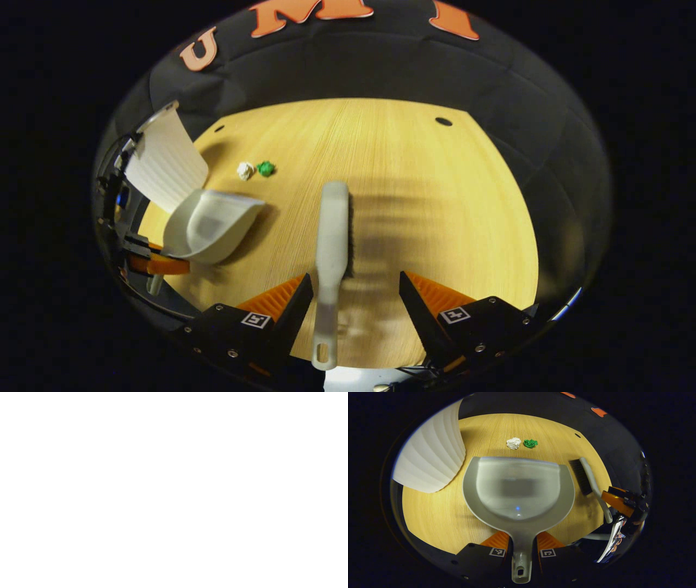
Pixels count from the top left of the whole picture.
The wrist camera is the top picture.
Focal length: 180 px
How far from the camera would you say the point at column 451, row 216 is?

Approximately 0.227 metres.

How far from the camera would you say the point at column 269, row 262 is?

Approximately 0.211 metres.

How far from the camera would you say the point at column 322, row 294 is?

Approximately 0.141 metres.

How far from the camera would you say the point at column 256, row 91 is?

Approximately 0.441 metres.

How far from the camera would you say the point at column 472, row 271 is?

Approximately 0.175 metres.

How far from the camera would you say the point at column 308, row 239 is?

Approximately 0.228 metres.

